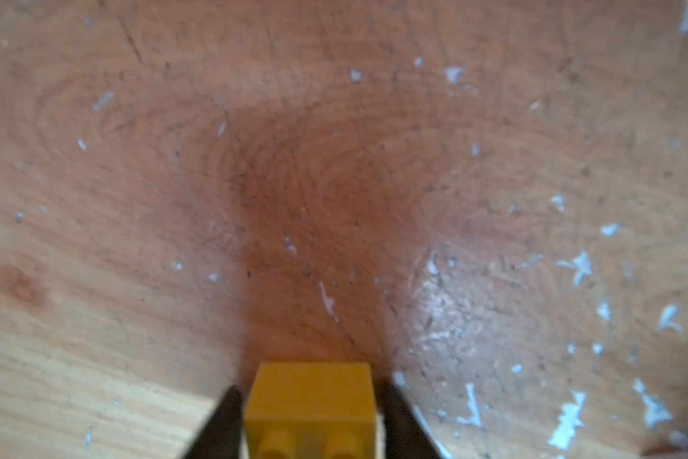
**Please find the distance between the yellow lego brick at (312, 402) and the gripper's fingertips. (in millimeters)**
The distance separating the yellow lego brick at (312, 402) from the fingertips is 17 mm.

